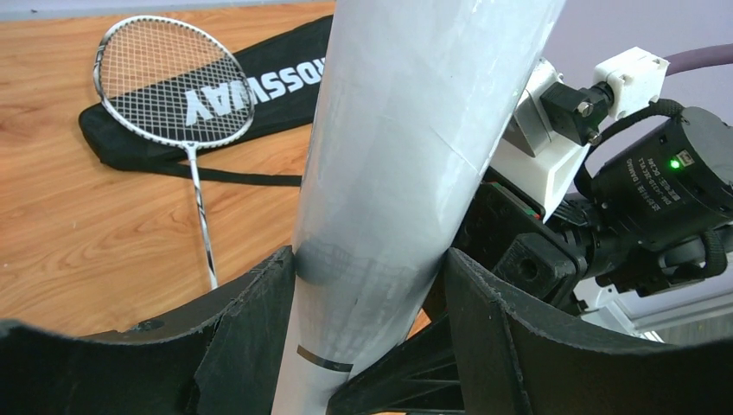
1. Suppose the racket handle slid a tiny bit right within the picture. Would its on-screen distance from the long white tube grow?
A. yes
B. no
B
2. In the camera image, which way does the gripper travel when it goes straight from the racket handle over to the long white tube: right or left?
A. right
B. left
A
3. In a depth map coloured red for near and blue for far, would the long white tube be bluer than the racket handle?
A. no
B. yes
A
